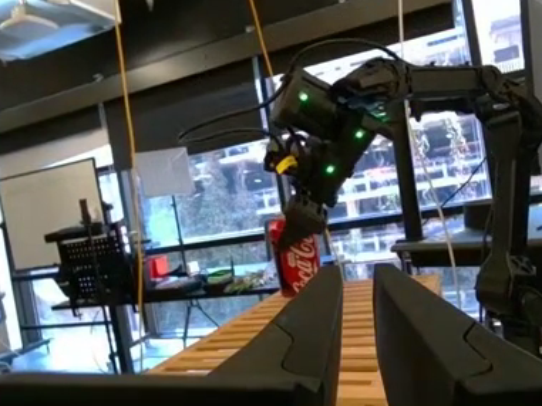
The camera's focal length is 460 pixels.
The surface at column 142, row 180 — depth?
A) 2.5m
B) 3.5m
C) 1.8m
D) 1.3m
Answer: B) 3.5m
How far does the camera sit from the surface at column 229, row 172?
A) 3.6m
B) 7.3m
Answer: A) 3.6m
Which of the two, the surface at column 253, row 362 or the surface at column 145, row 290, is further from the camera?
A) the surface at column 253, row 362
B) the surface at column 145, row 290
Answer: B) the surface at column 145, row 290
Between the surface at column 465, row 351 and the surface at column 359, row 314, what's closest to the camera?
A) the surface at column 359, row 314
B) the surface at column 465, row 351
Answer: B) the surface at column 465, row 351
depth from camera for the surface at column 453, row 230
A) 0.9m
B) 1.3m
Answer: B) 1.3m
